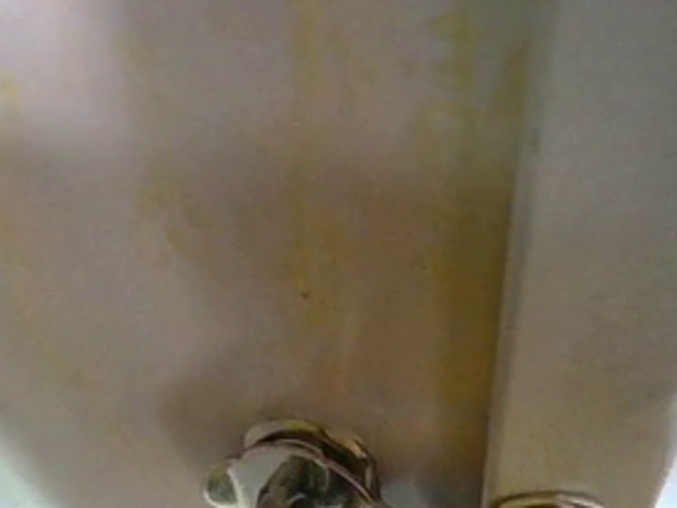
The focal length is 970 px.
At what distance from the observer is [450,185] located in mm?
62

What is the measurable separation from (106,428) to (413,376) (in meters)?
0.041

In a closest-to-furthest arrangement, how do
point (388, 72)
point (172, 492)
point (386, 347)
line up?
point (388, 72), point (386, 347), point (172, 492)

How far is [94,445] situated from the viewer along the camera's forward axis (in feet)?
0.358

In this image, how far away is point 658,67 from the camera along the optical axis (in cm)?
5.0

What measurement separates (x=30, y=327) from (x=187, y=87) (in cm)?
4.0

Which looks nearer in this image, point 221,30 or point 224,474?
point 221,30

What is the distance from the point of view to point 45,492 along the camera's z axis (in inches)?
4.97

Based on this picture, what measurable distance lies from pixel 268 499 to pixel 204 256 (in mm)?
26

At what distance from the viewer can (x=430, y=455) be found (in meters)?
0.091

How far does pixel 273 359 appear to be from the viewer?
0.084m

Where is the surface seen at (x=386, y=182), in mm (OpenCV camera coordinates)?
(3, -4, 63)

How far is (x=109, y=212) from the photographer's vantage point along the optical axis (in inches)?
2.84

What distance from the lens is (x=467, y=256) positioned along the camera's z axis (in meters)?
0.067

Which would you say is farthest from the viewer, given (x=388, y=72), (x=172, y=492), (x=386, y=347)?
(x=172, y=492)

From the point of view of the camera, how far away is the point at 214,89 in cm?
6.0

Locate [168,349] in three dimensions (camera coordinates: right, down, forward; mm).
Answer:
(-16, 9, 87)

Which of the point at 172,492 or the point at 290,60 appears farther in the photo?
the point at 172,492

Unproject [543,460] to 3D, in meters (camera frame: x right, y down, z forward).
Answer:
(0.017, 0.018, 0.083)

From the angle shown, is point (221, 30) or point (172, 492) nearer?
point (221, 30)
